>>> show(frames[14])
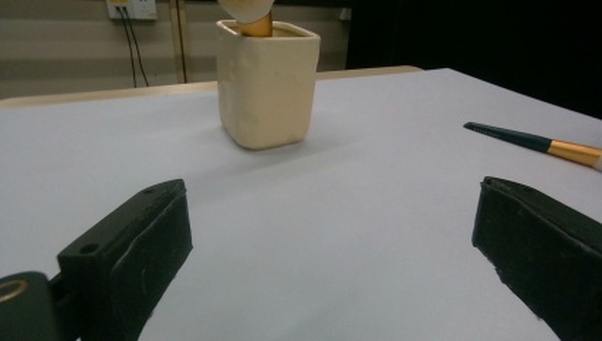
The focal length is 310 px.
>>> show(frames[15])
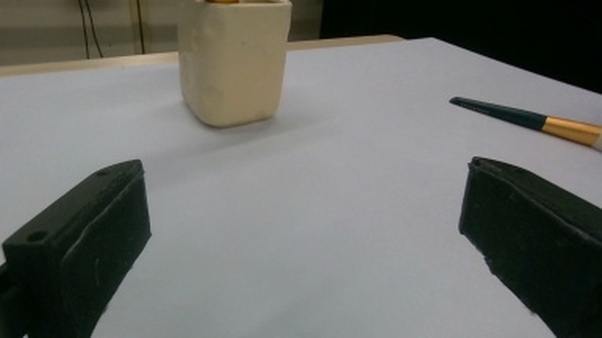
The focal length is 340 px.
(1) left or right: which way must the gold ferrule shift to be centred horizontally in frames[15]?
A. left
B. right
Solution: A
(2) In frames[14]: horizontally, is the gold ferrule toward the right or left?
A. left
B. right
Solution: B
